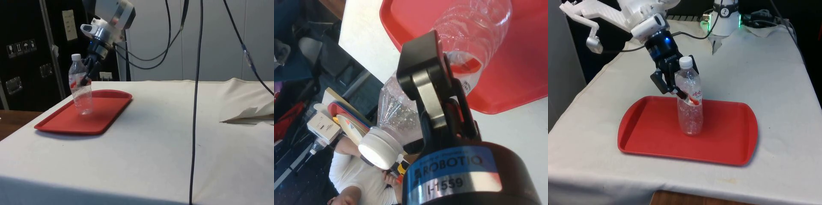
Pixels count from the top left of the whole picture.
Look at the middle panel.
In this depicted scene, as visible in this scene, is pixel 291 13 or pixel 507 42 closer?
pixel 507 42

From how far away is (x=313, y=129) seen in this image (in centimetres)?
138.2

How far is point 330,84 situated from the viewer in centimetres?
321.3

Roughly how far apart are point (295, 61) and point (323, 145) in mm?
732

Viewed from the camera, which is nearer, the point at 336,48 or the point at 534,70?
the point at 534,70

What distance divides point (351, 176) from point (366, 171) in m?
0.10

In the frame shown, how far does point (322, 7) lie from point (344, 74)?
82.4 cm

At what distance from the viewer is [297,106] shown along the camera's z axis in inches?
99.97

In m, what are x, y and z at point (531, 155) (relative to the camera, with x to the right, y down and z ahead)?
(0.228, 0.092, 0.504)

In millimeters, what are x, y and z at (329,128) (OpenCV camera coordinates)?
(-438, 112, 1382)

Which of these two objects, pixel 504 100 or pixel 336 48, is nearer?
pixel 504 100

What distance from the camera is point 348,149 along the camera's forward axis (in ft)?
5.58

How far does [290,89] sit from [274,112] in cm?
24.7

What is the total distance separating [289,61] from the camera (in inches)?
73.40

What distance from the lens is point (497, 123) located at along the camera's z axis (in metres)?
0.49

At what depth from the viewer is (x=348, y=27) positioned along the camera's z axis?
1.788 ft

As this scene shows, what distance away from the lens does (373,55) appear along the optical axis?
1.875ft
